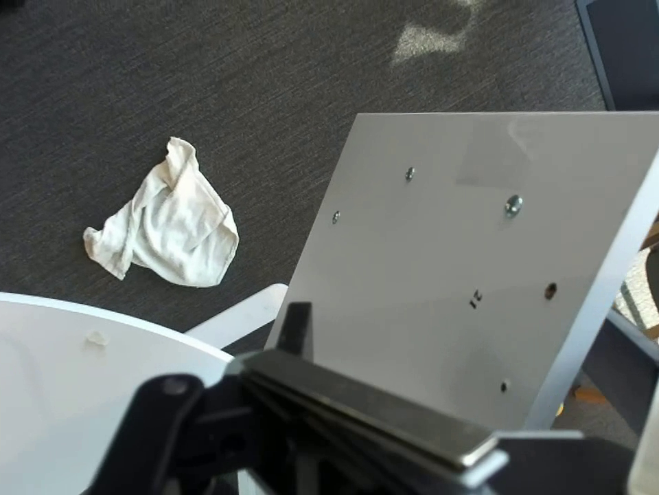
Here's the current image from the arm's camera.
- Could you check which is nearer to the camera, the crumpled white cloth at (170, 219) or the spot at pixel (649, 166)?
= spot at pixel (649, 166)
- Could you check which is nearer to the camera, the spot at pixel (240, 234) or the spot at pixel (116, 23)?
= spot at pixel (116, 23)
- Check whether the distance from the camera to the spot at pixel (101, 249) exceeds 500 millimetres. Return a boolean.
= True
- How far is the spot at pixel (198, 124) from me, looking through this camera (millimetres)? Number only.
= 1153
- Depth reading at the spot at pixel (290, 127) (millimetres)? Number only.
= 1199
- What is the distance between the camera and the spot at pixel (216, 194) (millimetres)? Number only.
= 1192
